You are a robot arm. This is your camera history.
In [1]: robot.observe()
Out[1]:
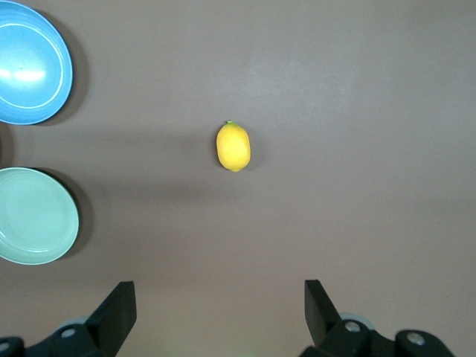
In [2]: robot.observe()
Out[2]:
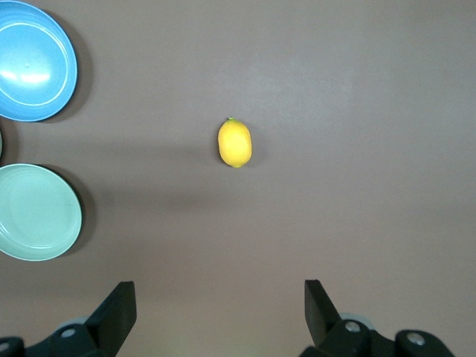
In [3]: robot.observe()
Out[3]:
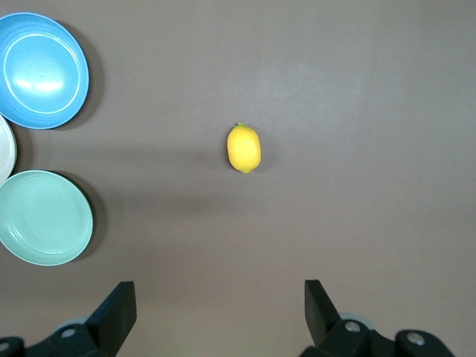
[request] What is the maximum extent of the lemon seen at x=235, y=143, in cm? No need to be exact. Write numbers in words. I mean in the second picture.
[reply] Nine centimetres
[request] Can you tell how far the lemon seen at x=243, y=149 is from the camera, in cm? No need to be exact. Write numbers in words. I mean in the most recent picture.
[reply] Fifty centimetres
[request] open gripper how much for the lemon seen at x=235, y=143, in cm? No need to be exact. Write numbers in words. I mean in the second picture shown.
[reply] Six centimetres
